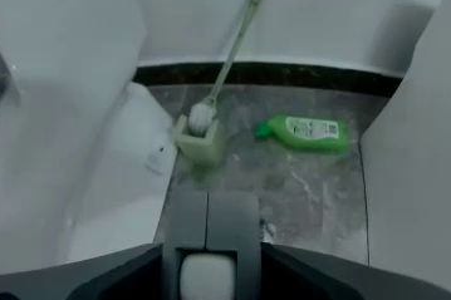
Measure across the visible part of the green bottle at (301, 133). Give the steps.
Physical size ≈ 8.2 cm
Edges: (300, 149), (303, 117)
Size in the image = √((303 - 300)² + (149 - 117)²) = 32 px
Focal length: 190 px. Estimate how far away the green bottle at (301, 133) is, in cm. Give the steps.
Depth = focal length × physical size / size in the image = 190 × 8.2 / 32 = 48.7 cm
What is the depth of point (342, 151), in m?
0.45
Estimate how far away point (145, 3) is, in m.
0.36
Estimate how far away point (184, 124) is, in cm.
41.1
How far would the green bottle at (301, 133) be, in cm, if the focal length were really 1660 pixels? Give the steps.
Depth = focal length × physical size / size in the image = 1660 × 8.2 / 32 = 425.4 cm
